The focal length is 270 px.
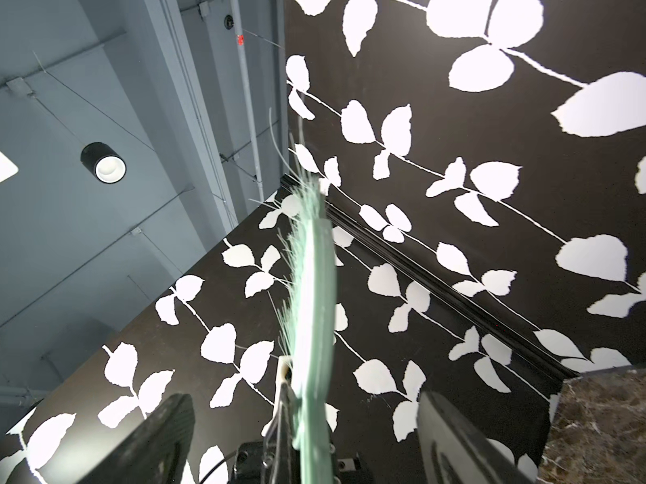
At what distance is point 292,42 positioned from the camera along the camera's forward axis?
587 millimetres

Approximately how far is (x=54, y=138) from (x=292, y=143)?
175.9cm

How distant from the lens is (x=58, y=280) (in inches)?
74.02

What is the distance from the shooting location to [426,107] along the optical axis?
1.687ft

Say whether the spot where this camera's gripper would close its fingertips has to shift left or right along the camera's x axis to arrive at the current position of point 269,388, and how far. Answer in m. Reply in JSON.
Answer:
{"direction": "left", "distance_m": 0.122}

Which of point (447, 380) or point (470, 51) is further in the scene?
point (447, 380)

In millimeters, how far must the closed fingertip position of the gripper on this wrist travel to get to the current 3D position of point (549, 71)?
505

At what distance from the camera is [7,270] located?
1.628 metres

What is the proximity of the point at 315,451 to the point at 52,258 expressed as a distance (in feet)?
8.499

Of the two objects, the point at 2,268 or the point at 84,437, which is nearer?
the point at 84,437

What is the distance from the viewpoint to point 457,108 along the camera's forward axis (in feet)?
1.600

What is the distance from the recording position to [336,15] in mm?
502

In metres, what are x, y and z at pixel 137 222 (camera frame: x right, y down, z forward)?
(-1.553, -0.153, 2.149)

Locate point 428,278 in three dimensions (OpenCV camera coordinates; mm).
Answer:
(298, 101, 806)

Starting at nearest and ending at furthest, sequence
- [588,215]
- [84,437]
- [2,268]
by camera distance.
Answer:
[588,215], [84,437], [2,268]

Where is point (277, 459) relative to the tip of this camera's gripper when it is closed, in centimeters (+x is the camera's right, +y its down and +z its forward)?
(-1.8, 5.6, 4.8)

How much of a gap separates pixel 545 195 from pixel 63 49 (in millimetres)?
2258

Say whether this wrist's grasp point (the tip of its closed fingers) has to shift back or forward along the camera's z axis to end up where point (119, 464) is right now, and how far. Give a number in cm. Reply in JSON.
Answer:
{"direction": "back", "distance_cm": 3.6}

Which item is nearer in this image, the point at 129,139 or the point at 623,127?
the point at 623,127

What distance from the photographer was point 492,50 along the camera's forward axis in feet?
1.354

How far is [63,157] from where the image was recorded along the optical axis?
1619mm

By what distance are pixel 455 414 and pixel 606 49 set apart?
0.482m

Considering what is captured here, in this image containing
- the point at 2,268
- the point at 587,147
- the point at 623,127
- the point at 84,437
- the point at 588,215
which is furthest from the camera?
the point at 2,268

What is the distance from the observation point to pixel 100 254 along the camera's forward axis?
2.022 metres

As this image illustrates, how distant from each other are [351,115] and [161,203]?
217.8 centimetres

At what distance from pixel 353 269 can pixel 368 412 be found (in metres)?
0.349

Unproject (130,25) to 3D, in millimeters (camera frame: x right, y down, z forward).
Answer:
(-1199, -1252, 1616)
